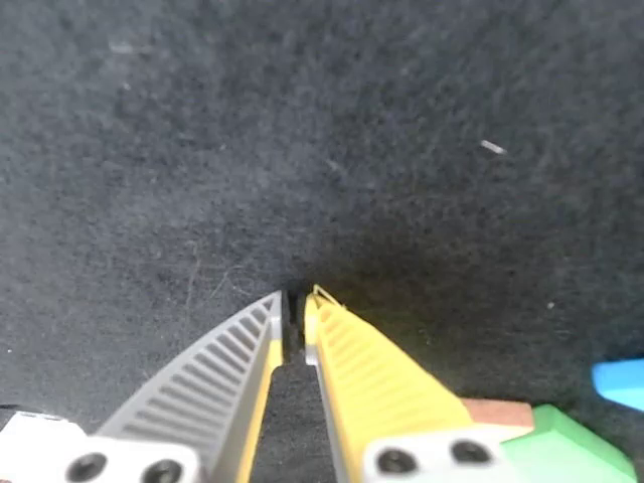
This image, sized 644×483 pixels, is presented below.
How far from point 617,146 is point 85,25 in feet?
0.271

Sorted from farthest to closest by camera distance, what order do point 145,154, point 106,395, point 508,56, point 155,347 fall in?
point 106,395 → point 155,347 → point 145,154 → point 508,56

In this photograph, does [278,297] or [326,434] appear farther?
[326,434]

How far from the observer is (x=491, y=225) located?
8.2cm

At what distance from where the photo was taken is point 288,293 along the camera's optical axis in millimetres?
105

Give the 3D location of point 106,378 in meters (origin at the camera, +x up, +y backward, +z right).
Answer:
(-0.048, -0.155, -0.069)

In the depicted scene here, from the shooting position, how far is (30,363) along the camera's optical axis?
160 mm

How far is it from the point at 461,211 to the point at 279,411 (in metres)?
0.097

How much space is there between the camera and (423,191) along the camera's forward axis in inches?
3.14

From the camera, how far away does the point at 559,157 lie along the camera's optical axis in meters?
0.071

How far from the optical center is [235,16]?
6.6 centimetres

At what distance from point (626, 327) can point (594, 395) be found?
26mm

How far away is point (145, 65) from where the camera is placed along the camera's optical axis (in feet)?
0.241

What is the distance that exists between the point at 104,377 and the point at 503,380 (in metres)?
0.125

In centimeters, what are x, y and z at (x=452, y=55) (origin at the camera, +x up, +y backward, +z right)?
(2.5, -6.4, 2.0)

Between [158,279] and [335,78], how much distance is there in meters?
0.068

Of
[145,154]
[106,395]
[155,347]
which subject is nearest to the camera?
[145,154]

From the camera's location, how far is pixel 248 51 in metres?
0.069

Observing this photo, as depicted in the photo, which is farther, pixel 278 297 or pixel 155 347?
pixel 155 347

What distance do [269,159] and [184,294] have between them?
1.94 inches

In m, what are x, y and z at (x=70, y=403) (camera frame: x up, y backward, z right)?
(-0.065, -0.178, -0.093)

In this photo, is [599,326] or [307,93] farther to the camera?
[599,326]

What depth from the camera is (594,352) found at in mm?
99
